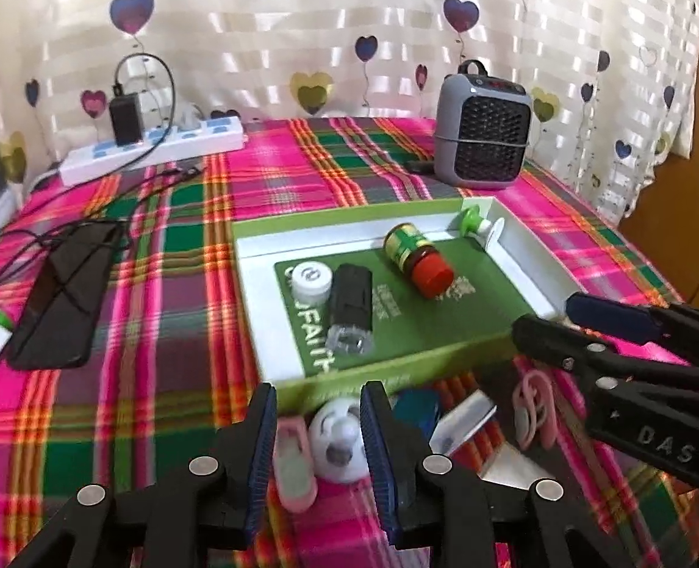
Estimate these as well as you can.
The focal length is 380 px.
What's the camera's distance to the green box near (376, 368)? Use mm.
Answer:
Close to 185 mm.
Camera-to-checked worktop near (168, 272) range? Use mm.
Answer:
It's 268 mm away.
What's the camera's distance to the little round white toy near (339, 439)? Use mm.
Answer:
170 mm from the camera.
Estimate the distance between the camera and pixel (355, 183). Use mm.
Answer:
The depth is 387 mm.
How far away does pixel (266, 185) sit from the point where this was shot? Use mm.
Answer:
Roughly 380 mm.
What's the depth of pixel (50, 74) in this frame? Use mm.
Answer:
Close to 349 mm.
What's the z-distance of pixel (626, 233) from the camera? Use mm.
Answer:
Close to 876 mm.
Pixel (138, 474) is how far from the camera? Use mm.
Answer:
It's roughly 157 mm from the lens.
